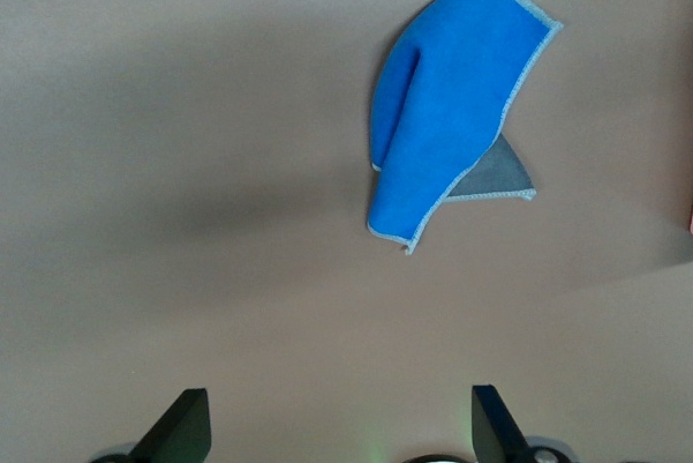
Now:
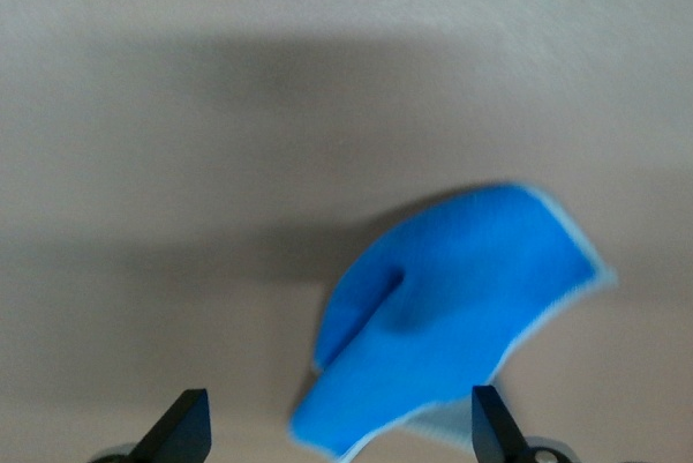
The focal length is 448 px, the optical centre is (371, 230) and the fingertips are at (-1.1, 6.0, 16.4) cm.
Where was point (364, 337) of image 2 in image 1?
[404, 118]
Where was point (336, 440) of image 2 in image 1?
[405, 224]
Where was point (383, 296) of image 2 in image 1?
[410, 77]
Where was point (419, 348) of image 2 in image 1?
[444, 113]
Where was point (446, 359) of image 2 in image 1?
[464, 121]
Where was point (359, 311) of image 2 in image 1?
[396, 100]
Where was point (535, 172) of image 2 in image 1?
out of view
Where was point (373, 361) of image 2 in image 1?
[416, 136]
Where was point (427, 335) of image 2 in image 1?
[446, 102]
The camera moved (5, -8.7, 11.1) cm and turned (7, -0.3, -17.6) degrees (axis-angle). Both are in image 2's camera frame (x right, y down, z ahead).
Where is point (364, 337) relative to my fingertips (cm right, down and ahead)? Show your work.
Match in image 1: (404, 118)
Lens distortion: small
Corrected for the turn = (404, 118) rotated by (-7, 0.3, 17.6) degrees = (429, 189)
Disparity in y = 189 - 337 = -148 px
Pixels from centre = 189 - 230 = -41 px
Depth = (focal length * move down - pixels from centre * move ahead) / disparity = (448 * (-8.7) - (-41) * 11.1) / (-148) = (-3897.6 - (-455.1)) / (-148) = -3442.5 / (-148) = 23.3 cm
Right of the camera = (x - centre x) * depth / focal length = (364 - 371) * 23.3 / 448 = -0.4 cm
Down from the camera = (y - centre y) * depth / focal length = (337 - 230) * 23.3 / 448 = 5.6 cm
From the fingertips = (right, down, depth) - fingertips = (-0.4, 5.6, 23.3) - (-1.1, 6.0, 16.4) = (0.7, -0.4, 6.9) cm
Between the fingers? no
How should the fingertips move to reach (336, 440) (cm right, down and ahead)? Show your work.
Match in image 1: (405, 224)
Lens distortion: small
Corrected for the turn = (405, 224) rotated by (-7, 0.3, 17.6) degrees = (399, 289)
Disparity in y = 289 - 440 = -151 px
Pixels from centre = 289 - 230 = 59 px
Depth = (focal length * move down - pixels from centre * move ahead) / disparity = (448 * (-8.7) - 59 * 11.1) / (-151) = (-3897.6 - 654.9) / (-151) = -4552.5 / (-151) = 30.1 cm
Right of the camera = (x - centre x) * depth / focal length = (336 - 371) * 30.1 / 448 = -2.4 cm
Down from the camera = (y - centre y) * depth / focal length = (440 - 230) * 30.1 / 448 = 14.1 cm
From the fingertips = (right, down, depth) - fingertips = (-2.4, 14.1, 30.1) - (-1.1, 6.0, 16.4) = (-1.3, 8.1, 13.7) cm
Between the fingers? no
